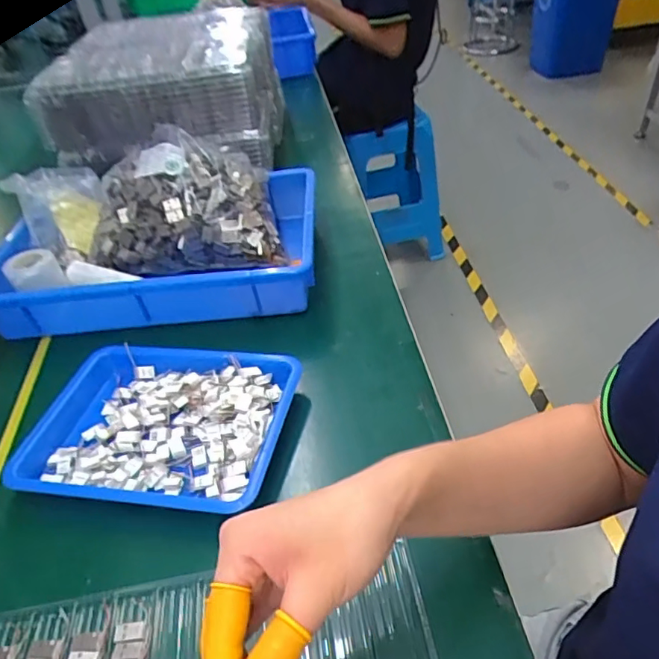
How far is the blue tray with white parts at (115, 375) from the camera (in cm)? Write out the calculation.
Edge pixels: (3, 483), (301, 367)
True span: about 28.1 cm
Span in pixels = sqrt((301 - 3)^2 + (483 - 367)^2) = 320 px
Focal length: about 550 px
Depth = focal length * true span / span in pixels = 550 * 28.1 / 320 = 48.3 cm
